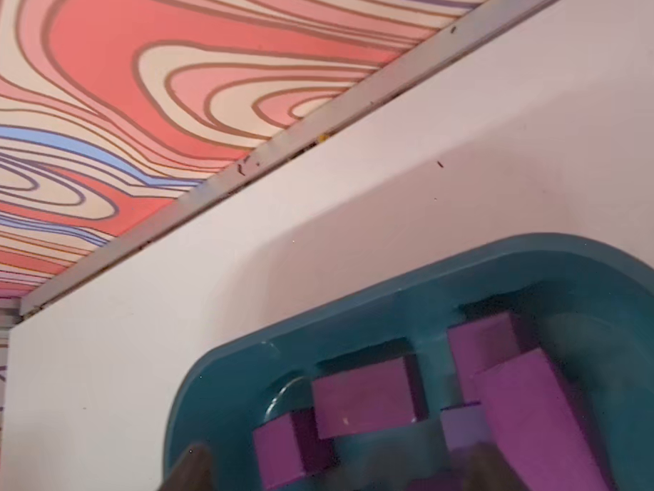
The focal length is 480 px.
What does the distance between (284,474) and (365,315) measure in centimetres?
9.8

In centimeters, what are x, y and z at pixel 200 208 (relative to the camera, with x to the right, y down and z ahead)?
(-10.7, -3.2, 40.8)

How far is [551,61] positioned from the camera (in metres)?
0.232

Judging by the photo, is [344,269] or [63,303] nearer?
[344,269]

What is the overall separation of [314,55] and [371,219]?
0.107m

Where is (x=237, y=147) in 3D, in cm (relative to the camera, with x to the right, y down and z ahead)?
(-7.1, -7.5, 38.0)

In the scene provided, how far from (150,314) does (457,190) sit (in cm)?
27.7

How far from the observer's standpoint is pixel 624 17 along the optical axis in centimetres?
21.4

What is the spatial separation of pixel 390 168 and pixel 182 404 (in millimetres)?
168

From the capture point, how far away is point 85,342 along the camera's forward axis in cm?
46.1

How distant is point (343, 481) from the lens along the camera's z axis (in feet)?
0.889

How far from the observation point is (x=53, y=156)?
360 millimetres

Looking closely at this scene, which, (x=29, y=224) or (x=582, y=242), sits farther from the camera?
(x=29, y=224)

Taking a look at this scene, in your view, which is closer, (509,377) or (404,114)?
(509,377)

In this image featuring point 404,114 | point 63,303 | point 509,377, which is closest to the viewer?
point 509,377

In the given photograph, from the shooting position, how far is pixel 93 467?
0.421 metres

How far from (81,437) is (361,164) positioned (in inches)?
13.40

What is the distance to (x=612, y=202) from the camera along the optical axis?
20.8 cm

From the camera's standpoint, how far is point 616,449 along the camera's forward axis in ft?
0.644

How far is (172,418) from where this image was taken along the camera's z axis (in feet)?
0.881

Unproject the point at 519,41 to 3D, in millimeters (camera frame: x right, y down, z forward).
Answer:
(102, -102, 243)

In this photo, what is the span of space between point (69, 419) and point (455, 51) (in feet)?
1.437

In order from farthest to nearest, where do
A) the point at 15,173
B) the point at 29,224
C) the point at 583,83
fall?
the point at 29,224 > the point at 15,173 > the point at 583,83
